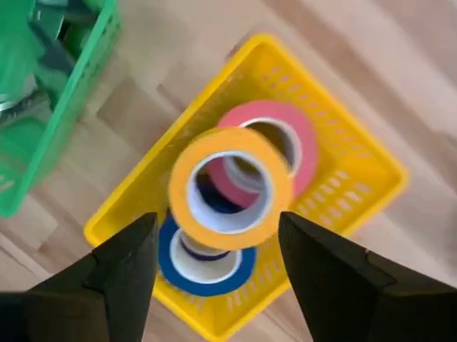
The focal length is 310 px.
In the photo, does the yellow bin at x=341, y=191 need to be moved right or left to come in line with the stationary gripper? left
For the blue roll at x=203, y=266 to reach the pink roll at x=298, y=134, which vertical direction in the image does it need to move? up
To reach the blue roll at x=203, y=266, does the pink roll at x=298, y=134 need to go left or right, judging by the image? left
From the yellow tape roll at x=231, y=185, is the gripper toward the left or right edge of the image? left
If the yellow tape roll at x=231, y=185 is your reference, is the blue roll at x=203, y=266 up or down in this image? down
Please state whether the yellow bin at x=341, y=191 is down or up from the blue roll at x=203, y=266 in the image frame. up
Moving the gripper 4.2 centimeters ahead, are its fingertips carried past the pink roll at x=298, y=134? no
